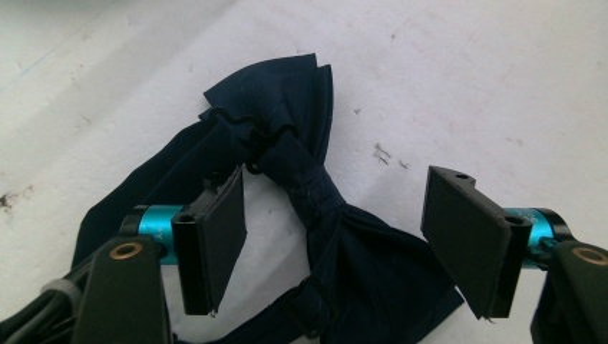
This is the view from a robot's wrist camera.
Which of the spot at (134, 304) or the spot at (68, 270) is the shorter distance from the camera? the spot at (134, 304)
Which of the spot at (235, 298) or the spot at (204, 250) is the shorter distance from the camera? the spot at (204, 250)
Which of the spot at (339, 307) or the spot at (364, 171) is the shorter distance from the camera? the spot at (339, 307)
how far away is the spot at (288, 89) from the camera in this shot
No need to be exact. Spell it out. one hundred nineteen millimetres
